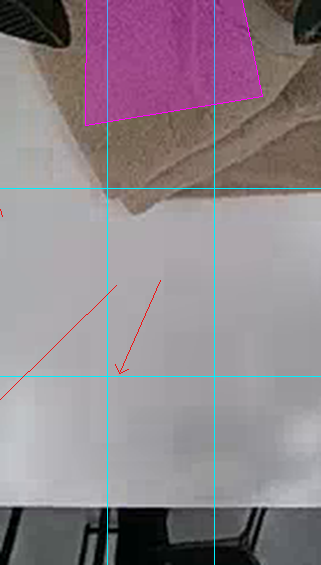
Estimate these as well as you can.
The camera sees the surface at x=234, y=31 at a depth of 23.4cm.
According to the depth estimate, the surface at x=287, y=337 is 48.1cm from the camera.
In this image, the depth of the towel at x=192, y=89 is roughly 26.9cm.
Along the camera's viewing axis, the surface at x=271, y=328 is 47.3cm out.
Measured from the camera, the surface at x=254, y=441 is 61.6cm away.
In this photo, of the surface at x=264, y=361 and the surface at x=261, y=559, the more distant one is the surface at x=261, y=559.
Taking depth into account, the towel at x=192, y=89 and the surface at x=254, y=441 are 46.7cm apart.
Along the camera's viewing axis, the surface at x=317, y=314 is 45.8cm out.
